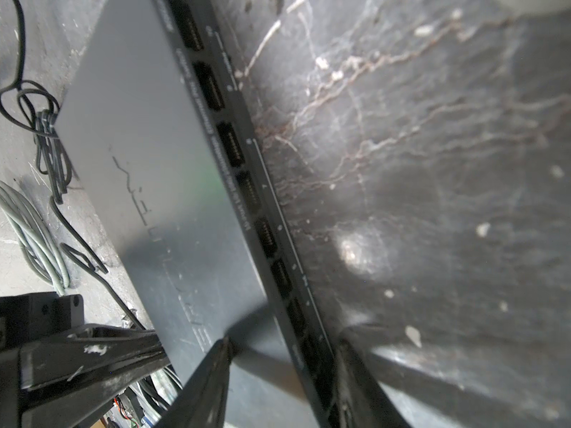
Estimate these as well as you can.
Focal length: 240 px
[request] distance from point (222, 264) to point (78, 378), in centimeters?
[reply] 13.1 cm
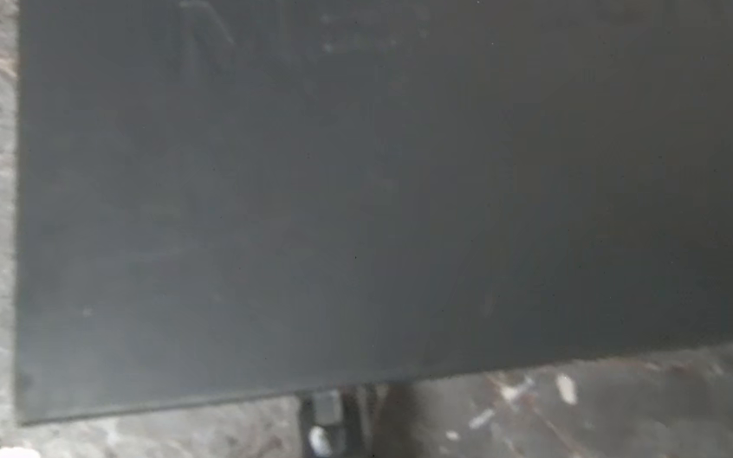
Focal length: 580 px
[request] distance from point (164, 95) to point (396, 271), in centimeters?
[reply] 4.5 cm
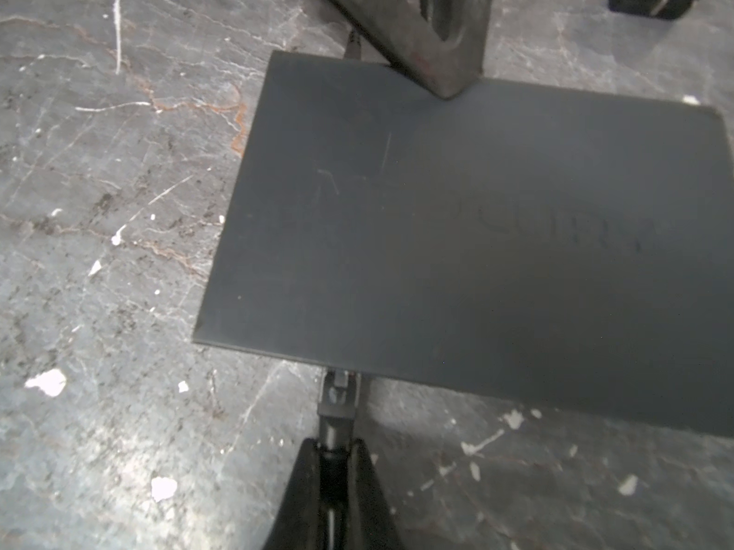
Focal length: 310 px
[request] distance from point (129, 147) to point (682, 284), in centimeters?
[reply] 20.4 cm
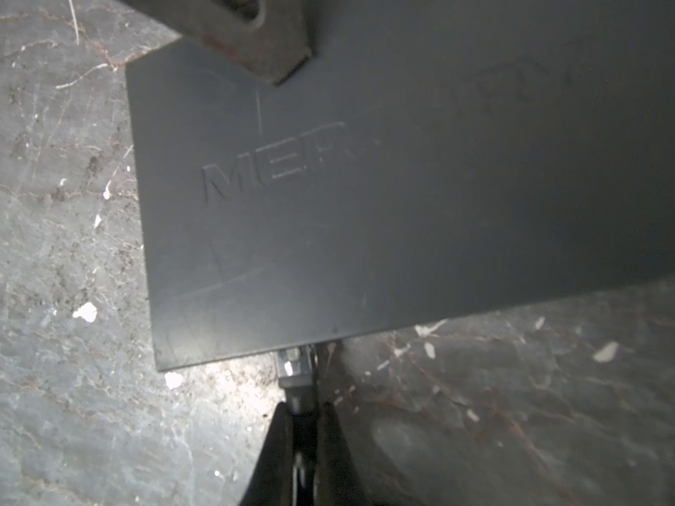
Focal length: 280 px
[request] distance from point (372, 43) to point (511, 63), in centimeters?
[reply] 3.7 cm
